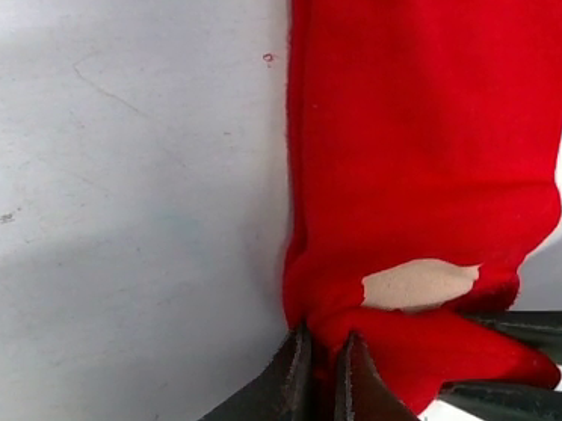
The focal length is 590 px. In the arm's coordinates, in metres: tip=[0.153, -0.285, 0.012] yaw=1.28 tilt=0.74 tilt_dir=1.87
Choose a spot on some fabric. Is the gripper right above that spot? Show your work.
Fabric: pixel (437, 17)
Going straight down, the gripper lands at: (313, 330)
Gap right in the image ≈ 0.029 m
Gap up in the image ≈ 0.074 m
Image right, in the arm's axes = (cos(yaw), sin(yaw)) = (cos(1.28), sin(1.28)) = (0.287, 0.958)
Image up, in the arm's axes = (-sin(yaw), cos(yaw)) = (-0.958, 0.287)
Move = gap right × image right + gap up × image up = 0.029 × (0.287, 0.958) + 0.074 × (-0.958, 0.287) = (-0.063, 0.049) m
New position = tip + move = (0.153, -0.285) + (-0.063, 0.049) = (0.090, -0.236) m
Length of the move = √((-0.063)² + 0.049²) = 0.080 m
Lined up (within 0.02 m)? 0.080 ≥ 0.02, so no
